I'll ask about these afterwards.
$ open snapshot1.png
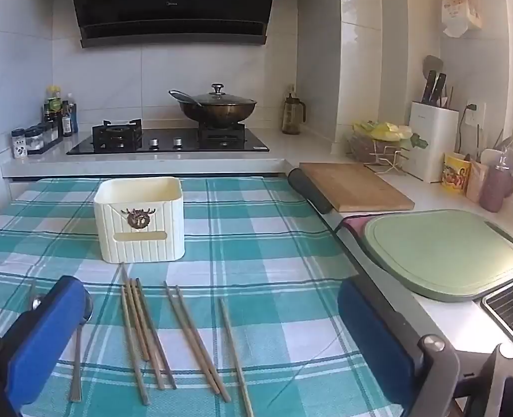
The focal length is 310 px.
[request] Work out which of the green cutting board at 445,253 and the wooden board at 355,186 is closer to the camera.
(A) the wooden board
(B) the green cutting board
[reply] B
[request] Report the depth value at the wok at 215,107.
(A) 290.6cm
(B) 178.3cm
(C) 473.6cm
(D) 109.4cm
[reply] D
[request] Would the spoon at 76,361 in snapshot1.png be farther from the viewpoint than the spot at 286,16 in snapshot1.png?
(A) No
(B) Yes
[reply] A
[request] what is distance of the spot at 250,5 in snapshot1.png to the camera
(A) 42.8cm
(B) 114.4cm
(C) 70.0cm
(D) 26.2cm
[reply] B
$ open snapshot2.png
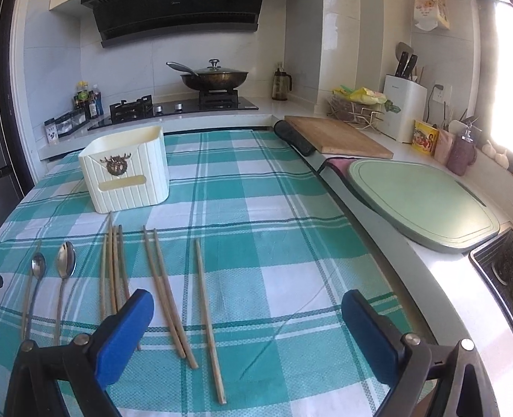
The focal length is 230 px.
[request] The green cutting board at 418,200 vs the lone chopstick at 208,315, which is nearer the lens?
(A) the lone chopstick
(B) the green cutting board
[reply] A
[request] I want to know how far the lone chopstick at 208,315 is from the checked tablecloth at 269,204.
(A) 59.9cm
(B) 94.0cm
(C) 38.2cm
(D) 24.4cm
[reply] D
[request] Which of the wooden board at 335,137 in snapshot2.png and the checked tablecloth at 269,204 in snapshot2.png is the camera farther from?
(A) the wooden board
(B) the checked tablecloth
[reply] A
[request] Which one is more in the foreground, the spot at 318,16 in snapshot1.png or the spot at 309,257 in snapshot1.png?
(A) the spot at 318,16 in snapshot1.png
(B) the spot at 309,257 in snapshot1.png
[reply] B
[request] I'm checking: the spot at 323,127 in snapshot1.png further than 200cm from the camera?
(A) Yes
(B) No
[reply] B
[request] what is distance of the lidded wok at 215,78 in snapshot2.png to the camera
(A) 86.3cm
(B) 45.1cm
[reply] A
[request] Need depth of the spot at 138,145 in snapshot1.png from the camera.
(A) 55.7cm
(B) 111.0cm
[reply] B
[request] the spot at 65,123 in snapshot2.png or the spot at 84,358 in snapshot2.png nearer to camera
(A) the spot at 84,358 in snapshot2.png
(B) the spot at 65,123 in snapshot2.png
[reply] A
